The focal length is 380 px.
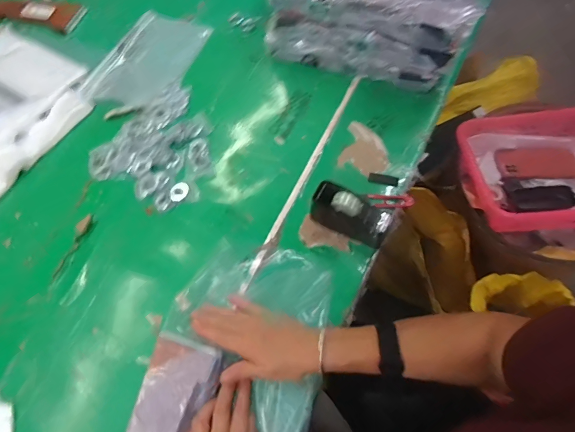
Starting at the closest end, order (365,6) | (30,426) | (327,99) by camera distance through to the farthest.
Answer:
(30,426)
(365,6)
(327,99)

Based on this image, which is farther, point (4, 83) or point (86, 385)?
point (4, 83)

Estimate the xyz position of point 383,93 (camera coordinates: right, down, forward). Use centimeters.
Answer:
(19.5, -24.9, 76.4)

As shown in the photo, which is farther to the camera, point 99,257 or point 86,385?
point 99,257

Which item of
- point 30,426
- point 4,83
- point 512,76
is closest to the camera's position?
point 30,426

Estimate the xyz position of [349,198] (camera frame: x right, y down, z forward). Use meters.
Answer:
(0.085, -0.024, 0.518)

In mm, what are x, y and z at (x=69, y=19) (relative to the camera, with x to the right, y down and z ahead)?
(-468, -421, 805)

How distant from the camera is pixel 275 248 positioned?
1.839ft

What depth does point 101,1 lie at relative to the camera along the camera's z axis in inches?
32.33

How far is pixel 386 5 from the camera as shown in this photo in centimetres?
55.0

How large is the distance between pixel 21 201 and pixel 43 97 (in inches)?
9.06

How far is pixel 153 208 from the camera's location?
609 millimetres

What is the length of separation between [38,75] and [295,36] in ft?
1.71

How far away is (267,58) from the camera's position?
0.71 meters

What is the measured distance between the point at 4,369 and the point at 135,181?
326mm

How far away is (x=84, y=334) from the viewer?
54.0cm

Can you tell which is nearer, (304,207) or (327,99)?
(304,207)

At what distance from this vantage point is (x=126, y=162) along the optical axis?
64.4 centimetres

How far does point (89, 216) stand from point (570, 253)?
87.6 cm

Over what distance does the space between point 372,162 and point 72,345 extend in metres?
0.52

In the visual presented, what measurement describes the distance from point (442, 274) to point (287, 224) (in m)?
0.44

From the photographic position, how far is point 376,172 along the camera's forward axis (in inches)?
23.61

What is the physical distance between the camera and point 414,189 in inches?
30.07
